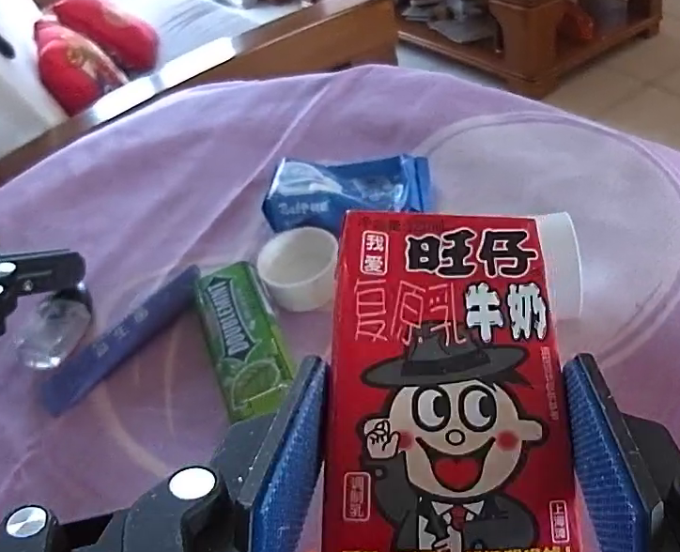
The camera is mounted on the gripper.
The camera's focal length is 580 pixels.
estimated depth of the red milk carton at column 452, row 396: 4 inches
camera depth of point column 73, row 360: 10 inches
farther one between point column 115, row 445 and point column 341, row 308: point column 115, row 445
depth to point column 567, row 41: 63 inches
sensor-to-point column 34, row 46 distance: 43 inches
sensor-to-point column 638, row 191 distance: 9 inches
